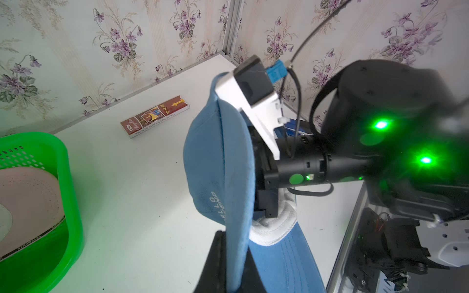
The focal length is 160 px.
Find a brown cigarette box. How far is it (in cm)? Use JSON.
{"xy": [139, 123], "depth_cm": 45.5}
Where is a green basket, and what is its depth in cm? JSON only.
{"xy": [36, 267], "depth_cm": 29.0}
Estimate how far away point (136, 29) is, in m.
0.448
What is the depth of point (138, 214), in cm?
36.4
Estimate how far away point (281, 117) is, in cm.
16.4
